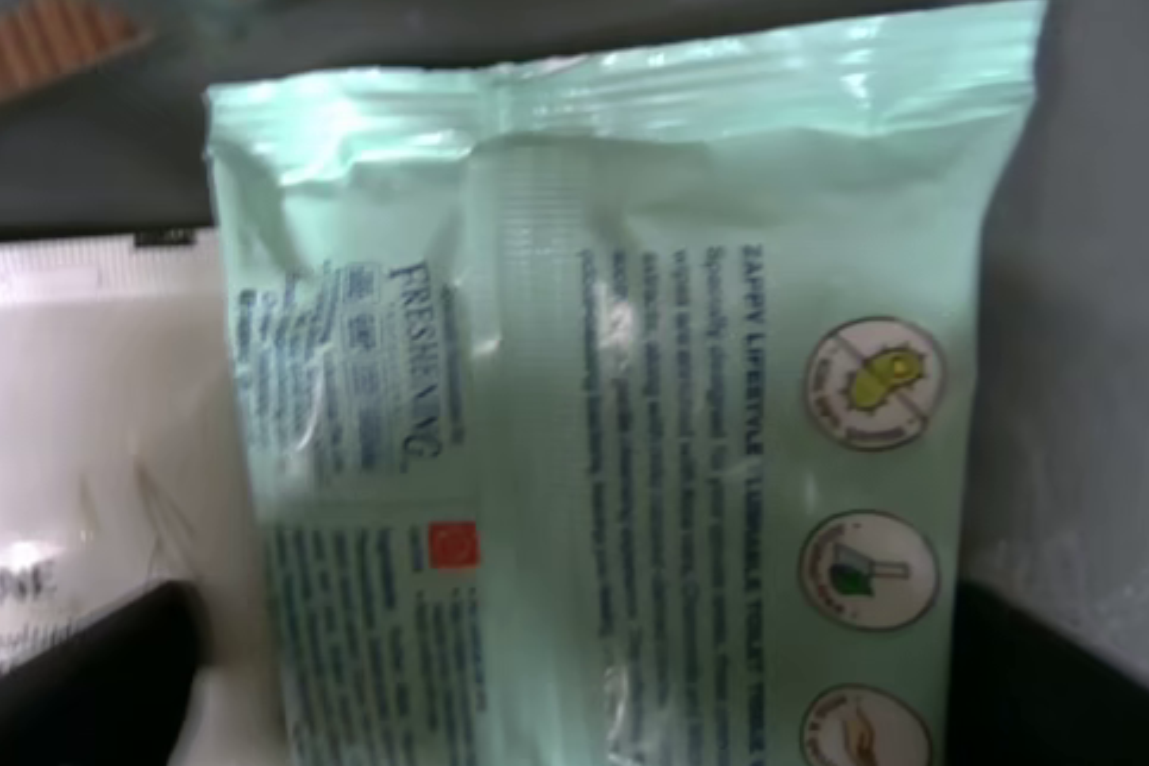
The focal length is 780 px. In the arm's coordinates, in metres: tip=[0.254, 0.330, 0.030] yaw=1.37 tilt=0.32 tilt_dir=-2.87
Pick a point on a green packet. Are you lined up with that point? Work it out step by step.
Green packet: pixel (603, 267)
Where the gripper would land: (547, 624)
Gap right in the image ≈ 0.006 m
Gap up in the image ≈ 0.044 m
Image right, in the arm's axes = (cos(yaw), sin(yaw)) = (cos(1.37), sin(1.37)) = (0.199, 0.980)
Image up, in the arm's axes = (-sin(yaw), cos(yaw)) = (-0.980, 0.199)
Move = gap right * image right + gap up * image up = 0.006 * (0.199, 0.980) + 0.044 * (-0.980, 0.199) = (-0.042, 0.015) m
New position = tip + move = (0.254, 0.330) + (-0.042, 0.015) = (0.212, 0.345) m
Distance to move = sqrt((-0.042)^2 + 0.015^2) = 0.045 m
Lined up (within 0.02 m)? 0.045 >= 0.02, so no
